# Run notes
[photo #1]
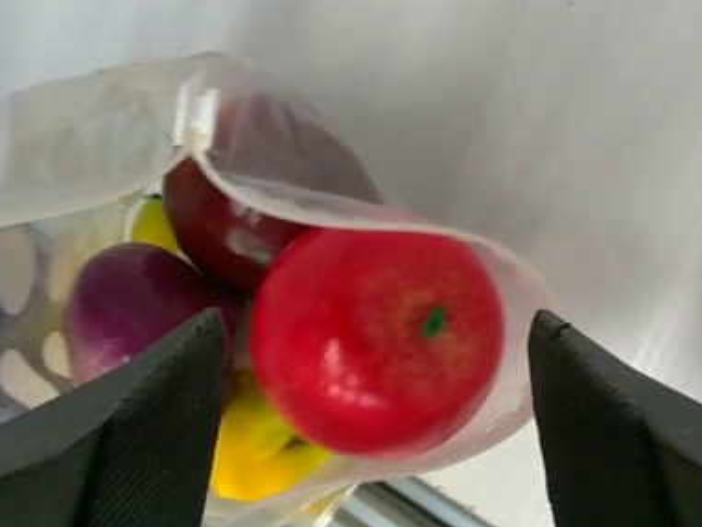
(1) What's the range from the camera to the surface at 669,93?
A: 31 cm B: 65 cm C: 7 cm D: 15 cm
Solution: A: 31 cm
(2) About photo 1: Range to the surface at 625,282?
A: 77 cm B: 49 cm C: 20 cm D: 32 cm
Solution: D: 32 cm
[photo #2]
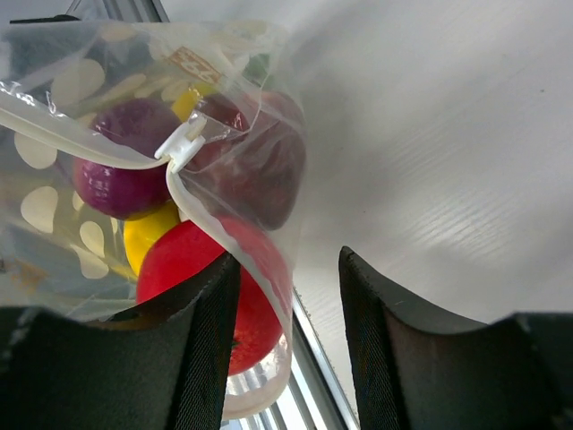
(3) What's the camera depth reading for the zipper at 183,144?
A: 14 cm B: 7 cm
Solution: A: 14 cm
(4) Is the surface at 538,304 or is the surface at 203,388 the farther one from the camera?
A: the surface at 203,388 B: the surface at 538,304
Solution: B: the surface at 538,304
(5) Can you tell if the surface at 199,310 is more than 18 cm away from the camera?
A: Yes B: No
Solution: B: No
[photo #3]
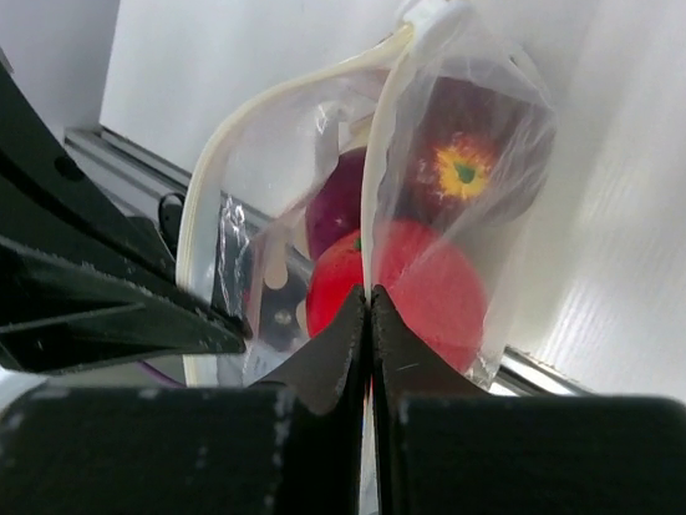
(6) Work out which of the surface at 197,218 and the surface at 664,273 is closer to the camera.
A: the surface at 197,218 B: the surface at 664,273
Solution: A: the surface at 197,218
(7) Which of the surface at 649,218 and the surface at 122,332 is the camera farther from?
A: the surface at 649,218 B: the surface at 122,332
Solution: A: the surface at 649,218
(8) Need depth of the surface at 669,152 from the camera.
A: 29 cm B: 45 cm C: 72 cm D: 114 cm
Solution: A: 29 cm
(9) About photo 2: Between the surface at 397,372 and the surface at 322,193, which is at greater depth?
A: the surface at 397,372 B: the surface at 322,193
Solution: B: the surface at 322,193
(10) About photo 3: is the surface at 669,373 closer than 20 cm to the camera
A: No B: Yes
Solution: A: No
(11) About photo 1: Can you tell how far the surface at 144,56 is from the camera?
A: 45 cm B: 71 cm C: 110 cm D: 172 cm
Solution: A: 45 cm
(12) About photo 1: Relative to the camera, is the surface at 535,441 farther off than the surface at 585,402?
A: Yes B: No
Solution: A: Yes
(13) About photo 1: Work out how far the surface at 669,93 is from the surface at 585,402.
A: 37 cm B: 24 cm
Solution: B: 24 cm
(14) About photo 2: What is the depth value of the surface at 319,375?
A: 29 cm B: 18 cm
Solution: A: 29 cm
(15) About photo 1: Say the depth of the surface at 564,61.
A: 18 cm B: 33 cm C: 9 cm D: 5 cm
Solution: B: 33 cm
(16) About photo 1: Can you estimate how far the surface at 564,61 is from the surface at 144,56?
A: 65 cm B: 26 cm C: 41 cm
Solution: B: 26 cm
